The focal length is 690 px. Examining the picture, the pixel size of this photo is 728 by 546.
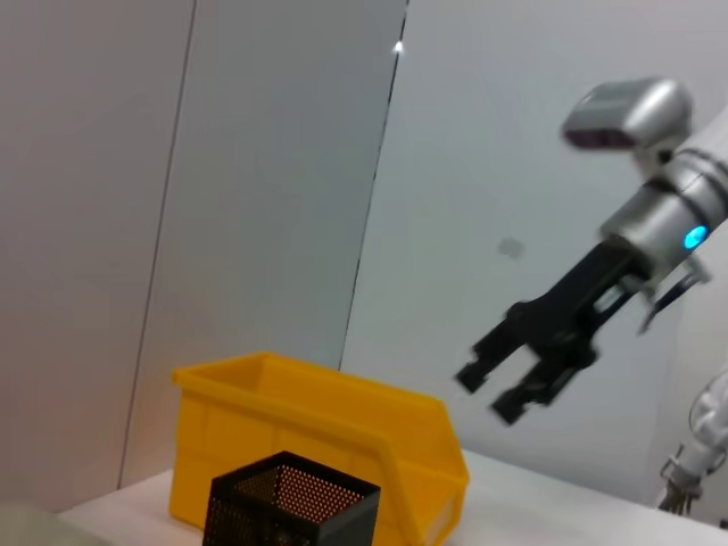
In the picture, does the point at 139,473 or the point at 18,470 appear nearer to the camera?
the point at 18,470

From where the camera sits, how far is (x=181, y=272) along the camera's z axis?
61.4cm

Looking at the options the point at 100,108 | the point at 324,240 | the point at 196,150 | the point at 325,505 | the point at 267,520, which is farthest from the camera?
the point at 324,240

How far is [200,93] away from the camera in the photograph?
59.2cm

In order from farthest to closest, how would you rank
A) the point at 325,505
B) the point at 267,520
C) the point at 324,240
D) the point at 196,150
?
the point at 324,240 → the point at 196,150 → the point at 325,505 → the point at 267,520

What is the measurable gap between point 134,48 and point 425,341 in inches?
21.33

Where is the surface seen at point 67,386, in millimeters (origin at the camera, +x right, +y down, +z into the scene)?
(-216, 83, 523)

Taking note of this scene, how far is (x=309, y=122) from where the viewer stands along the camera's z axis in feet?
2.486

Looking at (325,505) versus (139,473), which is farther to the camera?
(139,473)

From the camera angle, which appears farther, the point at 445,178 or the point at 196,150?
the point at 445,178

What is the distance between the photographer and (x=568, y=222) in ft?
2.773

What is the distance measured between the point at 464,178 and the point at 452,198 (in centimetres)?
3.0

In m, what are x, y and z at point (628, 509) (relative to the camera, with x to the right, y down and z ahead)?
(0.295, 0.254, 0.760)

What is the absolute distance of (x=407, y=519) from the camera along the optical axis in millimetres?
472

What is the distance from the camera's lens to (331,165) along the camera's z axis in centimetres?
82.4

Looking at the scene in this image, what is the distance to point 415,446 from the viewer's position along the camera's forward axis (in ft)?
1.964

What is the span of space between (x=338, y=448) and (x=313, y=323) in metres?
0.384

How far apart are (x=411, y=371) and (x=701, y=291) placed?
1.787 m

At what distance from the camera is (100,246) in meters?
0.524

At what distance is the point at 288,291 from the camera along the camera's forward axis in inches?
31.23

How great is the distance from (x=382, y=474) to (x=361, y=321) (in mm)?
483

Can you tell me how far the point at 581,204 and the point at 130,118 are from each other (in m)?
0.542

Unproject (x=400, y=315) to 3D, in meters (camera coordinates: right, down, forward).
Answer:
(0.060, 0.054, 0.932)
